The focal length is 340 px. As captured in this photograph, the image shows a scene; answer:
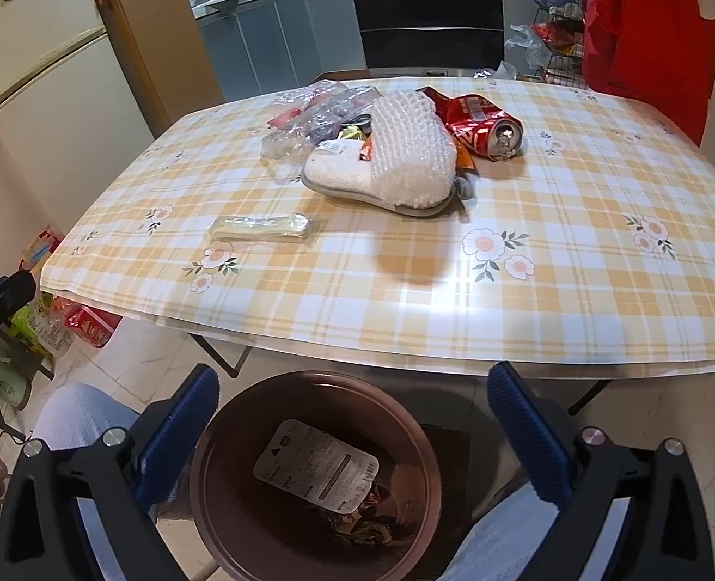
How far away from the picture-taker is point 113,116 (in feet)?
2.51

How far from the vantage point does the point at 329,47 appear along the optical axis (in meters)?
1.80

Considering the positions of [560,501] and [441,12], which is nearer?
[560,501]

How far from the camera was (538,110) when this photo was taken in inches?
16.70

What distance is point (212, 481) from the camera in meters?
0.32

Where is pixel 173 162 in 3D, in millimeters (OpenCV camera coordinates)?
(-343, -235, 525)

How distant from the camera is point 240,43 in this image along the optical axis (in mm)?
1211

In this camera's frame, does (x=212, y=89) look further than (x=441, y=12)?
No

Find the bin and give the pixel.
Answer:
(223, 535)

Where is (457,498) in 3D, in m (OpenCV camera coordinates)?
(0.167, 0.351, 0.466)

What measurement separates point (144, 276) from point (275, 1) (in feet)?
6.09

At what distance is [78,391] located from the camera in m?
0.27

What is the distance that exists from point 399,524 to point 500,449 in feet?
0.94

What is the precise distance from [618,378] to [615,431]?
21.74 inches

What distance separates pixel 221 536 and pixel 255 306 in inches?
10.17

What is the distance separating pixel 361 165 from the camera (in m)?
0.31

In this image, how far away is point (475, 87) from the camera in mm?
505

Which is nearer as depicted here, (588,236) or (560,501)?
(560,501)
